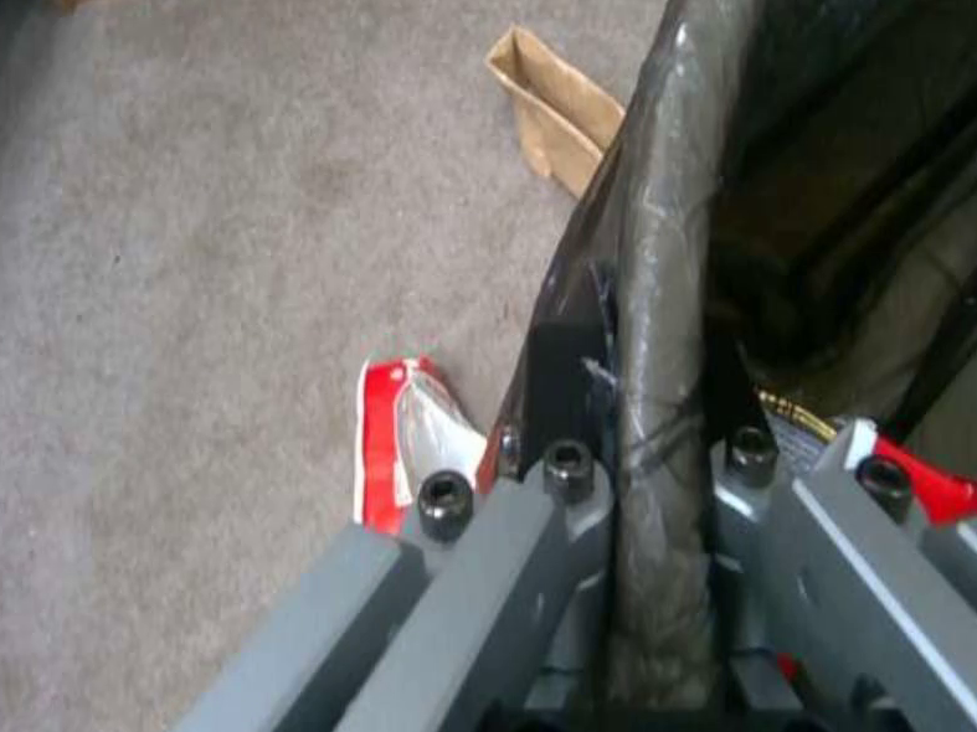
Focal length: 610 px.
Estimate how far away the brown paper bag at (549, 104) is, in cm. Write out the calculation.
Physical size ≈ 7.9 cm
Edge pixels: (520, 142), (577, 70)
Apparent size = sqrt((577 - 520)^2 + (142 - 70)^2) = 92 px
Distance from the camera = focal length * physical size / apparent size = 610 * 7.9 / 92 = 52.4 cm
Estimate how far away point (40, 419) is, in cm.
55.7
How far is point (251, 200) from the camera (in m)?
0.618
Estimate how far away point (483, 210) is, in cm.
57.3
